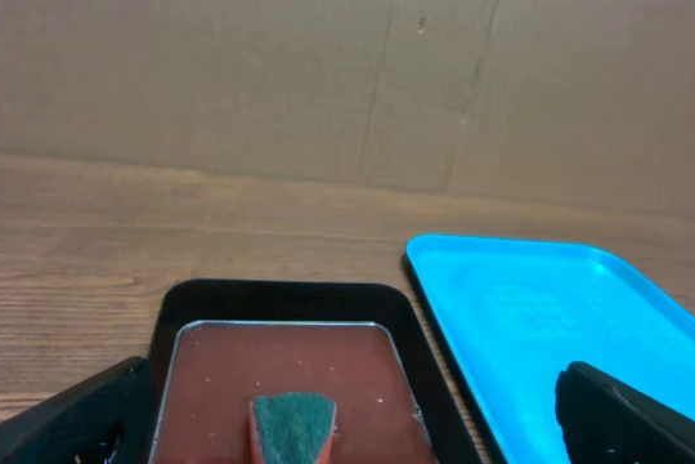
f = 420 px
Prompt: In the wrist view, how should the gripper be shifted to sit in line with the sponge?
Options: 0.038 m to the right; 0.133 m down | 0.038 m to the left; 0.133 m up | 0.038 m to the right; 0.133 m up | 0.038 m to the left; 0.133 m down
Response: 0.038 m to the left; 0.133 m down

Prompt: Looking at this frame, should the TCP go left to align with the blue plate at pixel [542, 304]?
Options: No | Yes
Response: No

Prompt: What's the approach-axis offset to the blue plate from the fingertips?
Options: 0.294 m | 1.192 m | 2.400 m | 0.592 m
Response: 0.294 m

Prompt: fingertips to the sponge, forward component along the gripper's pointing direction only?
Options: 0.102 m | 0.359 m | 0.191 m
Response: 0.102 m

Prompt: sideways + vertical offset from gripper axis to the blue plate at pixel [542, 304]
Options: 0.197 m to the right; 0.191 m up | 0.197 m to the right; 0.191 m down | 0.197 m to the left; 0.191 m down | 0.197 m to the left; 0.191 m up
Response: 0.197 m to the right; 0.191 m down

